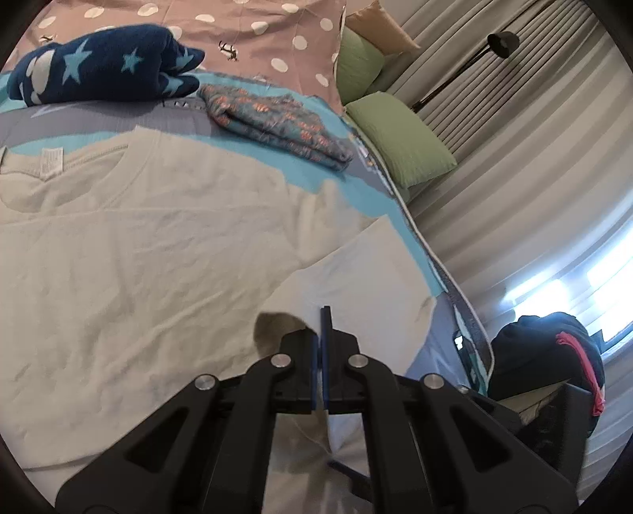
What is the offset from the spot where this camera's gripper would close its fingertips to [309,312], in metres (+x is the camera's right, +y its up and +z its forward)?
(-0.003, 0.006, -0.018)

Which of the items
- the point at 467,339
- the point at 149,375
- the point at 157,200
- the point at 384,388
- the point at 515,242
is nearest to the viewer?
the point at 384,388

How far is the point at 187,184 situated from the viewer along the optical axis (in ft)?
0.554

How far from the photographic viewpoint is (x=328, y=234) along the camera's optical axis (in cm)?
22.7

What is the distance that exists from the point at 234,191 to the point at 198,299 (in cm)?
10.2

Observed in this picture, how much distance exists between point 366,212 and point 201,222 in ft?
0.824

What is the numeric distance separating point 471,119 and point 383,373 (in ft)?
4.057

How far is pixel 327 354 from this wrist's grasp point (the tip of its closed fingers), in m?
0.046

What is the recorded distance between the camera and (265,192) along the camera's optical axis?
0.215 meters

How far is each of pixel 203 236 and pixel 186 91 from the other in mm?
269

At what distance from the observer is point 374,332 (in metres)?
0.199

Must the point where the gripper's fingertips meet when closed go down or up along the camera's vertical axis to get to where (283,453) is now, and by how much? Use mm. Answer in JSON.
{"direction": "down", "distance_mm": 86}

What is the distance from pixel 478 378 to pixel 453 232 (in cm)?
82.0

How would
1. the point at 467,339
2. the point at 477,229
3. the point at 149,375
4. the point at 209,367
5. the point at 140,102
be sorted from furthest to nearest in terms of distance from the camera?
the point at 477,229
the point at 467,339
the point at 140,102
the point at 209,367
the point at 149,375

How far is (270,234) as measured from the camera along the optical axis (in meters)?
0.193

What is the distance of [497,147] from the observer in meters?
0.814

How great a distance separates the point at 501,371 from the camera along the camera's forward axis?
18.08 inches

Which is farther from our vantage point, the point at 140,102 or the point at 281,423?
the point at 140,102

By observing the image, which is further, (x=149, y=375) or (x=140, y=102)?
(x=140, y=102)

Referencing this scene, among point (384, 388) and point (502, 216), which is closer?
point (384, 388)

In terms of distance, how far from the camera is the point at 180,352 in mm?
109

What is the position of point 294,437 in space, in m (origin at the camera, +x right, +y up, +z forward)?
(-0.013, -0.113, 0.115)

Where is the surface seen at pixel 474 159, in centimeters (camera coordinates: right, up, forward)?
(74.2, 42.9, 91.1)

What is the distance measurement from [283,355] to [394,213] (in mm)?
466

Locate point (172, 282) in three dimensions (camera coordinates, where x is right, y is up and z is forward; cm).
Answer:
(-8.6, -1.9, 12.7)

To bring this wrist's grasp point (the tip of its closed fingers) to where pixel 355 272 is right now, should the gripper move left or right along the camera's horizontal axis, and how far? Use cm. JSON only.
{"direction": "right", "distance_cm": 3.8}

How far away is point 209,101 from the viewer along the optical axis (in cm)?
24.7
